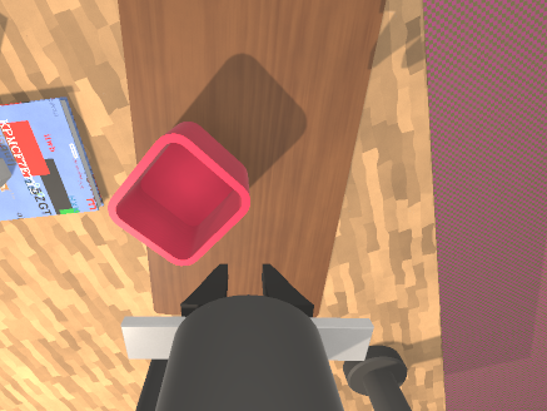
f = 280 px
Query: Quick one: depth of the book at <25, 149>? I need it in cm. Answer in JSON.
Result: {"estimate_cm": 24.8}
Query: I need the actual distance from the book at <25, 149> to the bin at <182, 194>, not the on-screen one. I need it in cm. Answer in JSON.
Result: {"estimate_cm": 16.1}
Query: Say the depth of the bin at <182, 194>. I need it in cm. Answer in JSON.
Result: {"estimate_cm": 29.8}
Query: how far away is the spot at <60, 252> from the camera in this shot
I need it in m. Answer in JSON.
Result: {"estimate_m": 0.313}
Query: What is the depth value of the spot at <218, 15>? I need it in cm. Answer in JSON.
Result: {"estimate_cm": 23.9}
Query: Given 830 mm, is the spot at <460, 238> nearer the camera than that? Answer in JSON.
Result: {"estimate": false}
